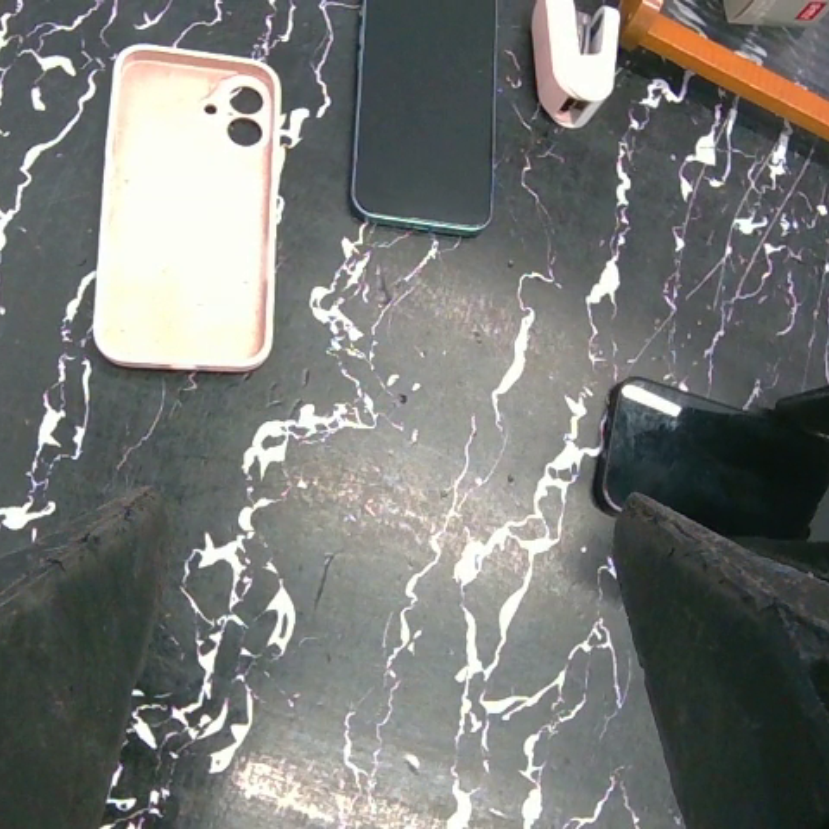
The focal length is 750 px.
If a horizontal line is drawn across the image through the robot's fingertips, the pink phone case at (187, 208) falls above it.
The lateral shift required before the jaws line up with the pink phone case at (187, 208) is 9.6 centimeters to the left.
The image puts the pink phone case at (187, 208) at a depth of 34.1 centimeters.
